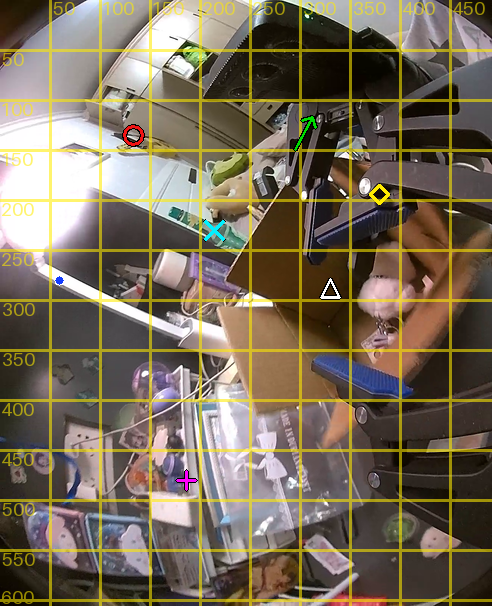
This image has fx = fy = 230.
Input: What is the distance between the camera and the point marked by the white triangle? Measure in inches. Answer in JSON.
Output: {"answer_in": 11.6}
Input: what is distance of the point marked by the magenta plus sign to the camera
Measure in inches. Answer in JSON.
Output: {"answer_in": 8.9}
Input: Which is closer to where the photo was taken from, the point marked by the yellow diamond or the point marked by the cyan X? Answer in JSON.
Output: {"answer": "point marked by the yellow diamond"}
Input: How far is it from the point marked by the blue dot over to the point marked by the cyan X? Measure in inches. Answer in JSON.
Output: {"answer_in": 12.2}
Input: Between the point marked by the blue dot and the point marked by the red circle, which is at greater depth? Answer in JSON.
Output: {"answer": "point marked by the red circle"}
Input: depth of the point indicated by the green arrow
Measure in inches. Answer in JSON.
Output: {"answer_in": 5.2}
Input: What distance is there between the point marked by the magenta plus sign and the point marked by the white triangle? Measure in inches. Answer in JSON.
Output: {"answer_in": 12.5}
